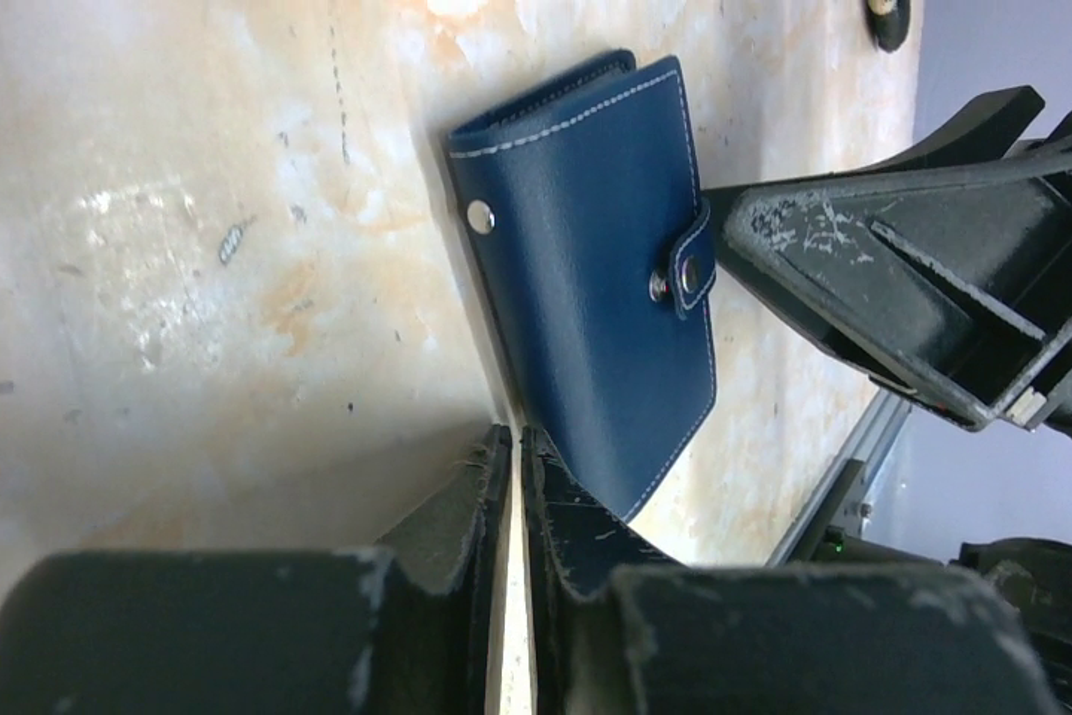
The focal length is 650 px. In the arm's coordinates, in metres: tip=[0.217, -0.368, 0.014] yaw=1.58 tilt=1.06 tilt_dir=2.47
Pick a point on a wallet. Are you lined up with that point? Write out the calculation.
Wallet: pixel (582, 207)
Where the gripper would land if lowered straight down: (493, 436)
Gap right in the picture ≈ 0.006 m
Gap up in the picture ≈ 0.052 m
Picture right, in the arm's axes = (cos(yaw), sin(yaw)) = (cos(1.58), sin(1.58)) = (-0.009, 1.000)
Picture up, in the arm's axes = (-sin(yaw), cos(yaw)) = (-1.000, -0.009)
Move = gap right * picture right + gap up * picture up = 0.006 * (-0.009, 1.000) + 0.052 * (-1.000, -0.009) = (-0.052, 0.006) m
Target = tip + move = (0.217, -0.368) + (-0.052, 0.006) = (0.165, -0.362) m
Distance to move = sqrt((-0.052)^2 + 0.006^2) = 0.052 m
Lined up (within 0.02 m)? 0.052 >= 0.02, so no
